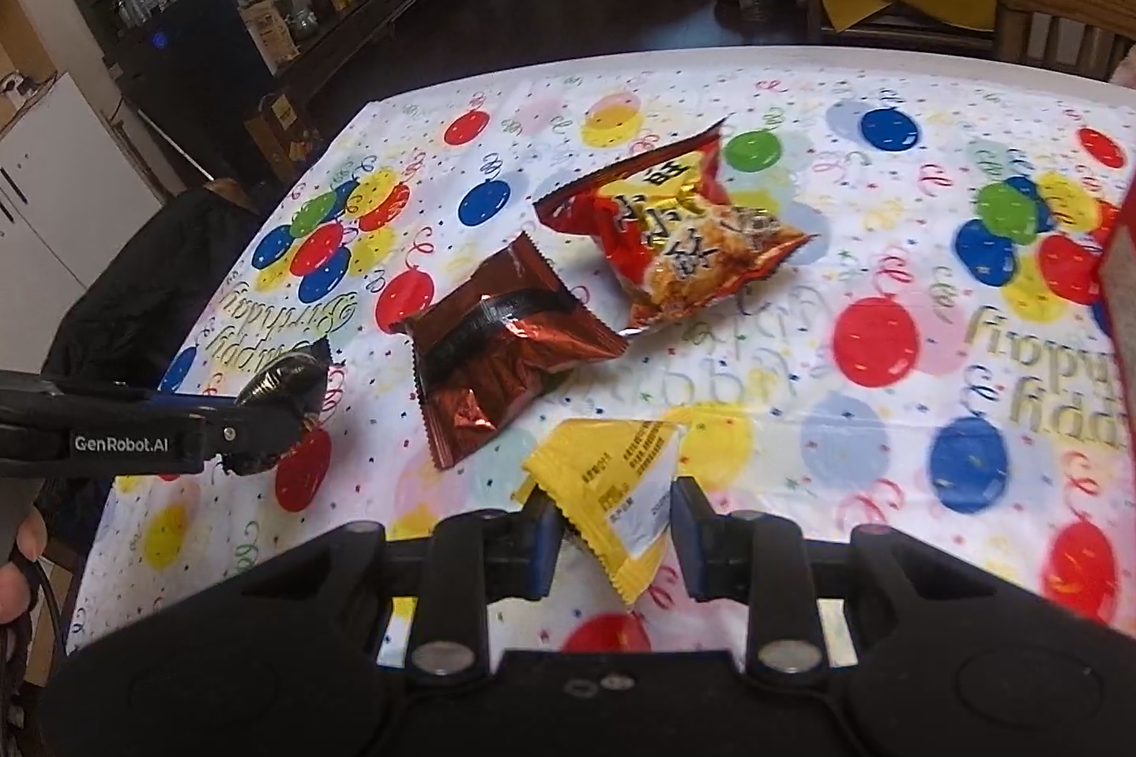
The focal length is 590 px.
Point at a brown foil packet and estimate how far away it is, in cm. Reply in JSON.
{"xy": [506, 343], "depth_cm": 24.9}
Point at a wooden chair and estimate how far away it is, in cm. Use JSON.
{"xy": [1059, 12], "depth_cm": 50.1}
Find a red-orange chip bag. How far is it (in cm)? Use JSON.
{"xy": [680, 241], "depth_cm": 24.8}
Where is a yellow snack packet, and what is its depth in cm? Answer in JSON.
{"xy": [617, 477], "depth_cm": 13.9}
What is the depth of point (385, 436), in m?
0.28
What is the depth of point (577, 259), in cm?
32.9
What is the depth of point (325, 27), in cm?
216.7
